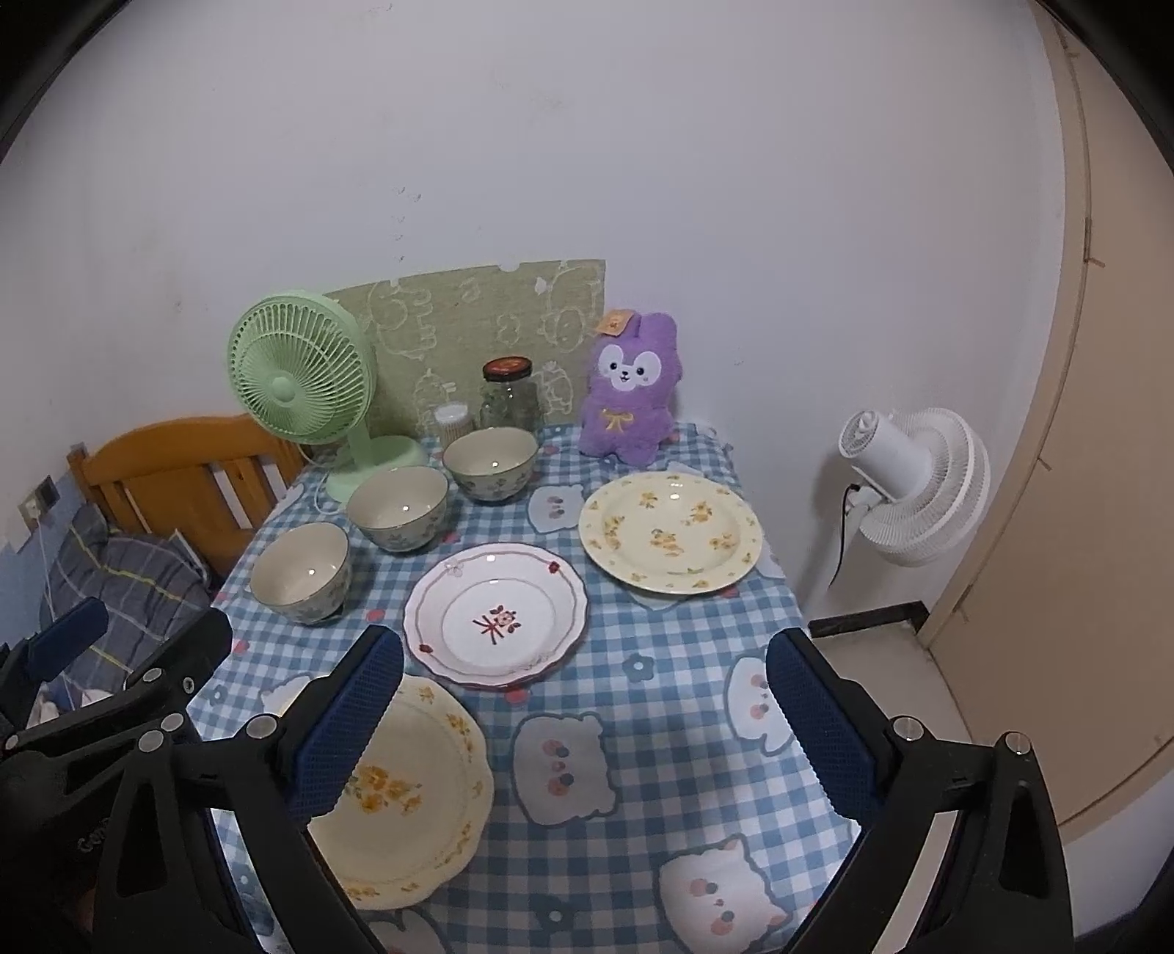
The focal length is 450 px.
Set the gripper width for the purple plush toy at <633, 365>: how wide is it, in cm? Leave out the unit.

11.9

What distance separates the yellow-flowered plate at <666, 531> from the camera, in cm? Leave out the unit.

53.4

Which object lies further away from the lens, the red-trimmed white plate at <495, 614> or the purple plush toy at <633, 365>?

purple plush toy

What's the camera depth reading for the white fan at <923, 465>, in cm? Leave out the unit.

58.6

